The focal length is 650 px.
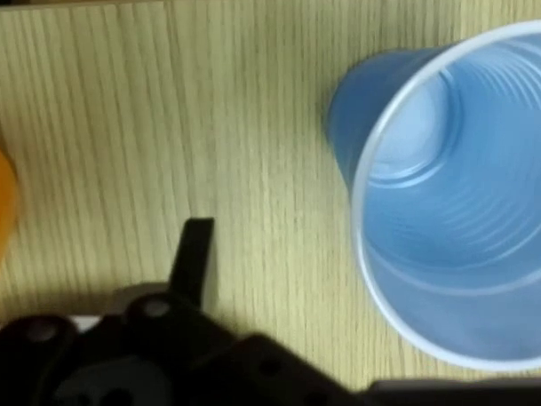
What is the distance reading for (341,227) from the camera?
0.944ft

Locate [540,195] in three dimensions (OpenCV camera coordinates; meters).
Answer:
(0.093, -0.003, 0.223)

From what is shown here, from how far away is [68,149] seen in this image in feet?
0.853

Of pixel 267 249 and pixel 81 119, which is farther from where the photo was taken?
pixel 267 249

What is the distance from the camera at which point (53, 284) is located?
0.277 metres

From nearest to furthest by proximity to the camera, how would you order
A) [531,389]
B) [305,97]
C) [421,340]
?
[531,389] < [421,340] < [305,97]

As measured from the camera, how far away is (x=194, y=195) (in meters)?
0.274

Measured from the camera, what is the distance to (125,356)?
10.5cm

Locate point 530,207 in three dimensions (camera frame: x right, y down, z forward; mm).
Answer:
(90, 1, 225)

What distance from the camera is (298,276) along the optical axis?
0.959 ft

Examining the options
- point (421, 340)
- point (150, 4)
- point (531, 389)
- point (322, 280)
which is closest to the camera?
point (531, 389)

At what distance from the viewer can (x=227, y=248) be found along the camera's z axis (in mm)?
283

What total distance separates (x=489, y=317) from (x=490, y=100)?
0.097 meters

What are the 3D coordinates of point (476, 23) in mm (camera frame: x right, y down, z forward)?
(86, -75, 267)

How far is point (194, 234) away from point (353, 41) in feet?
0.477

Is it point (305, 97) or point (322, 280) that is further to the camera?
point (322, 280)

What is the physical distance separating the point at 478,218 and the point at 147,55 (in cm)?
14.1

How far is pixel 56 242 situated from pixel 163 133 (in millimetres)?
64

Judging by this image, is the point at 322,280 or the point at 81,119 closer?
the point at 81,119

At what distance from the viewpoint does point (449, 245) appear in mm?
234

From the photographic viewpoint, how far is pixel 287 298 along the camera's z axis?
0.295 m

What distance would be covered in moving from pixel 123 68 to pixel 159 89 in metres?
0.016
